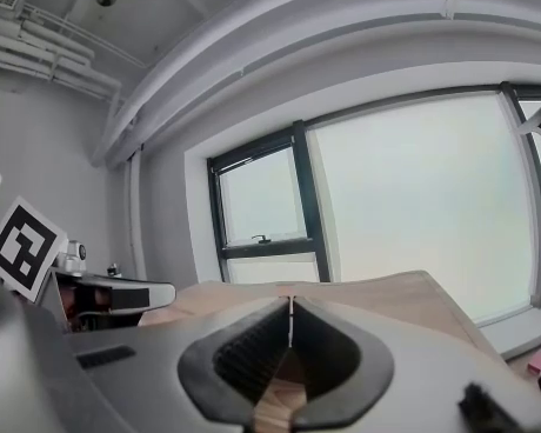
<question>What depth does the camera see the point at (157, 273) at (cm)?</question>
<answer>170.3 centimeters</answer>
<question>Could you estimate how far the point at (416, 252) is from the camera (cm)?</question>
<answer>93.1 centimeters</answer>
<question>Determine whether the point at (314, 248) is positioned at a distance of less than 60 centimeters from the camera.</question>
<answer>nope</answer>
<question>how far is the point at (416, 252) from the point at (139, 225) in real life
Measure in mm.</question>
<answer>2355 millimeters</answer>
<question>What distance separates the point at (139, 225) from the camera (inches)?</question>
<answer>62.4 inches</answer>
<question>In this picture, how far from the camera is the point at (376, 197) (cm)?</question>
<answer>105.6 centimeters</answer>
